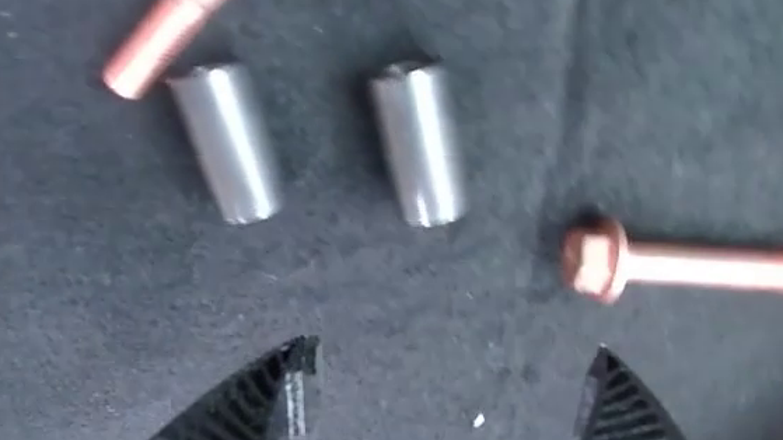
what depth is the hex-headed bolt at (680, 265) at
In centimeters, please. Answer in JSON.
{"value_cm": 18.1}
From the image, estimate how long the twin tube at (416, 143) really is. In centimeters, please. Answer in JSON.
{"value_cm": 4.2}
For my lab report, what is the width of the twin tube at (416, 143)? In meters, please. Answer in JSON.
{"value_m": 0.019}
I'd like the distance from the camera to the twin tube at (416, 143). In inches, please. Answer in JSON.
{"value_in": 6.1}
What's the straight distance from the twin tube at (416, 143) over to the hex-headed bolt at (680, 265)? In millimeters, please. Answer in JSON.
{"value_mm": 87}
